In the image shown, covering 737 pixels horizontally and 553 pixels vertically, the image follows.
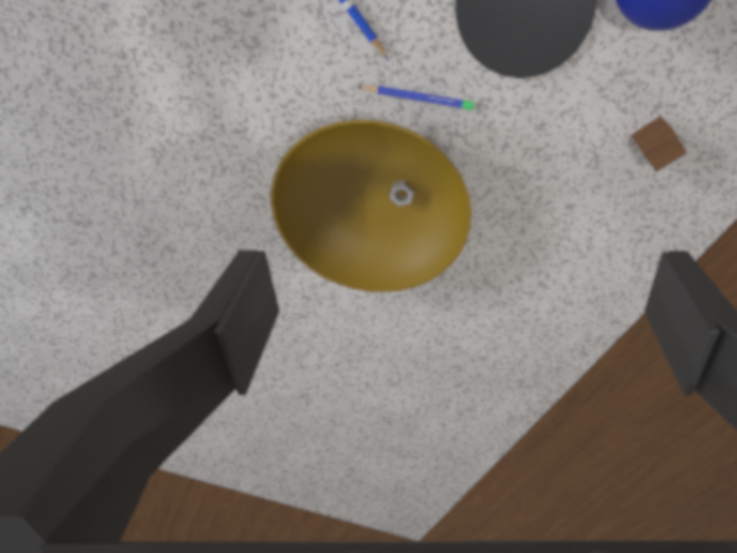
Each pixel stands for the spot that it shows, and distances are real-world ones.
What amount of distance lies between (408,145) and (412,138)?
15mm

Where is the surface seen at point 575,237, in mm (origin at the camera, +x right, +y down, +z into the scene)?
(200, -38, 449)

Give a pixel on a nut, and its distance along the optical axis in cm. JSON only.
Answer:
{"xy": [399, 197], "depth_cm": 44.5}

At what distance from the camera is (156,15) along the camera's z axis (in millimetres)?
390

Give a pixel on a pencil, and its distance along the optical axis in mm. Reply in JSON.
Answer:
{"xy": [421, 97], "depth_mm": 385}

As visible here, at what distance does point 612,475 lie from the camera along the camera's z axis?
6.497ft

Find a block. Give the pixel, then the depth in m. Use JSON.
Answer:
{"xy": [659, 144], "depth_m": 0.352}

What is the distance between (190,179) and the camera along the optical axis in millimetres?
481

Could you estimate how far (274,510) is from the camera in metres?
2.47

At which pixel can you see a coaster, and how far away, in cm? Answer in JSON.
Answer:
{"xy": [526, 2], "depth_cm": 32.8}

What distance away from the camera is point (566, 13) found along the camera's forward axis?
1.074 feet

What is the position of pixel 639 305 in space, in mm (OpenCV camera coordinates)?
(287, 31, 487)

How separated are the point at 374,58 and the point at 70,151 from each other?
293 millimetres

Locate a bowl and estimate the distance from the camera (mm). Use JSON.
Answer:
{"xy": [360, 212], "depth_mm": 467}

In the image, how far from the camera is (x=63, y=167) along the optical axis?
495 mm

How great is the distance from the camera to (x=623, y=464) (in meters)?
1.93

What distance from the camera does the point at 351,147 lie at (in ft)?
1.39

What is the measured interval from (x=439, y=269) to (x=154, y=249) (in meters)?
0.29

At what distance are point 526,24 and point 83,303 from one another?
54.5 centimetres
